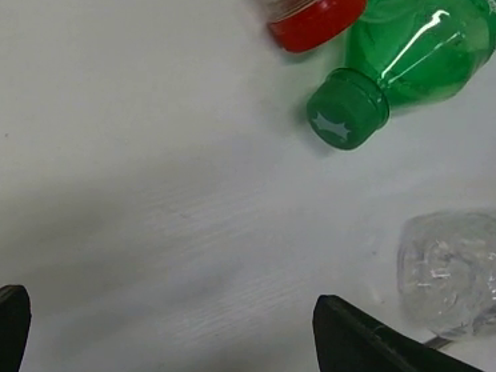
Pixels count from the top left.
Nudging the colourless plastic bottle at pixel (480, 274) so it sits further from the image's vertical centre line means moving it which way, right or left? Return JSON.

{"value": "right"}

From the camera's perspective, should a hand pushing the green bottle at pixel (446, 7) sideways toward the gripper start on its left or right side? Return JSON.

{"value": "right"}

